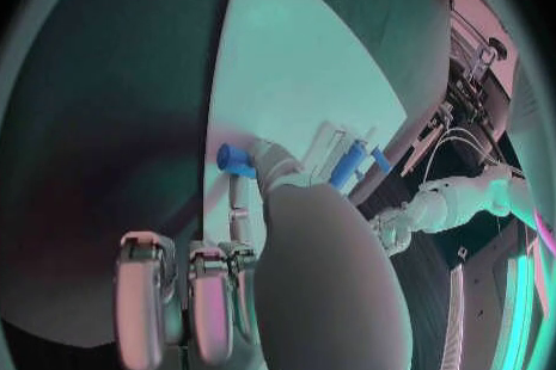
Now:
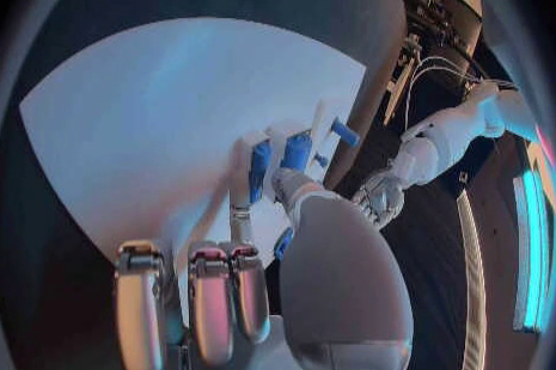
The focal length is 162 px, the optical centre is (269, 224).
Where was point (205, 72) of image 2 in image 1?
[336, 59]
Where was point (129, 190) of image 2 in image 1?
[260, 97]
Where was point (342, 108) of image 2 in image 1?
[382, 138]
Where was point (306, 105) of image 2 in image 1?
[367, 122]
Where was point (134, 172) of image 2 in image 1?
[272, 86]
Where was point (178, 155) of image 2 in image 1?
[298, 100]
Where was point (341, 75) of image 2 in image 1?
[392, 113]
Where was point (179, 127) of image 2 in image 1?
[309, 81]
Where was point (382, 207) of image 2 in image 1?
[390, 240]
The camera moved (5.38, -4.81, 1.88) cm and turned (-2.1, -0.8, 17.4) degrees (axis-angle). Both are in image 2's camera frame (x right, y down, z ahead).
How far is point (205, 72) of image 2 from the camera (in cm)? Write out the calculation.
Match in image 1: (336, 59)
Lens distortion: too large to triangulate
Estimated depth ≈ 6.8 cm
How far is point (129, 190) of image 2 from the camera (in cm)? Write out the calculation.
Match in image 1: (260, 97)
Lens distortion: too large to triangulate
Estimated depth ≈ 6.9 cm
